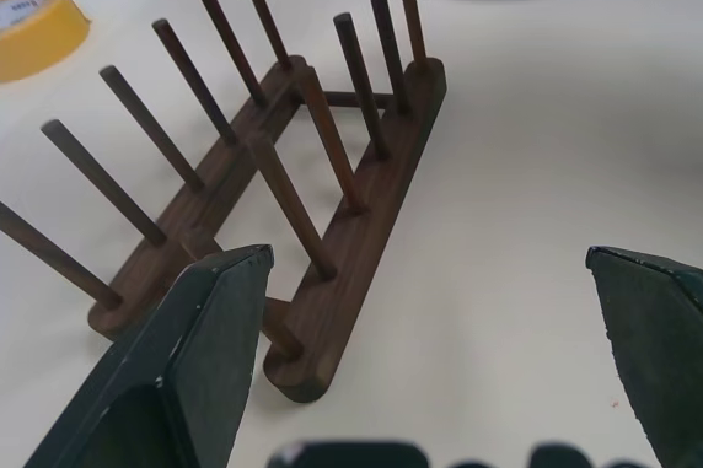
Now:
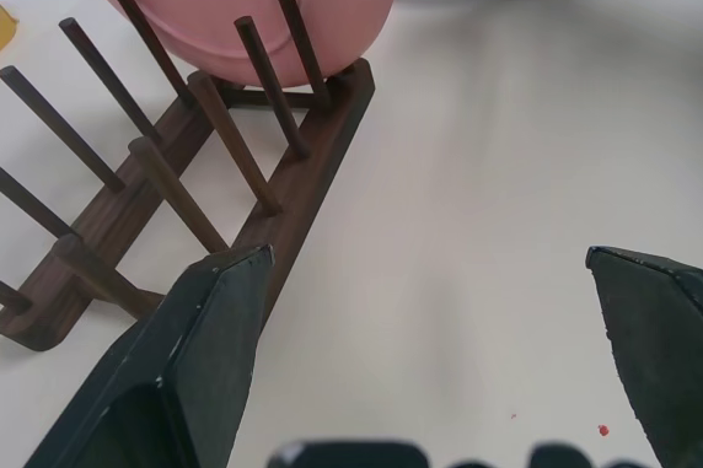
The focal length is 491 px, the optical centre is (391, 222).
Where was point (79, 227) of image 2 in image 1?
[163, 225]
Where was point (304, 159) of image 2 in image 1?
[385, 158]
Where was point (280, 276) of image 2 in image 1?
[368, 276]
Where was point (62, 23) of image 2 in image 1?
[155, 25]
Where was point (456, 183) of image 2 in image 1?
[542, 183]
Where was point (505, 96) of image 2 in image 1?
[585, 94]
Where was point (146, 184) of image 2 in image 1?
[224, 184]
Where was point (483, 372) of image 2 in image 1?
[589, 377]
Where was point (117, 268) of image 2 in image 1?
hidden
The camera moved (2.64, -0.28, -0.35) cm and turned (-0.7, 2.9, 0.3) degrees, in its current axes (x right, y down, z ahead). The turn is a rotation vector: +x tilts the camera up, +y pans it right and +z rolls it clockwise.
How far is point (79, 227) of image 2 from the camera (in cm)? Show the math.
In image 1: (163, 225)
Lens distortion: small
Corrected for the turn = (163, 225) rotated by (0.7, -2.9, -0.3) degrees = (132, 220)
Parallax in x = 132 − 79 = 53 px
Pixels from centre = 132 − 391 = -259 px
Depth = (focal length × move right − pixels from centre × move ahead) / parallax = (491 × 2.64 − (-259) × (-0.35)) / 53 = (1296.24 − 90.65) / 53 = 1205.59 / 53 = 22.7 cm
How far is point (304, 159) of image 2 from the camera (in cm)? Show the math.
In image 1: (385, 158)
Lens distortion: small
Corrected for the turn = (385, 158) rotated by (0.7, -2.9, -0.3) degrees = (360, 152)
Parallax in x = 360 − 304 = 56 px
Pixels from centre = 360 − 391 = -31 px
Depth = (focal length × move right − pixels from centre × move ahead) / parallax = (491 × 2.64 − (-31) × (-0.35)) / 56 = (1296.24 − 10.85) / 56 = 1285.39 / 56 = 23.0 cm
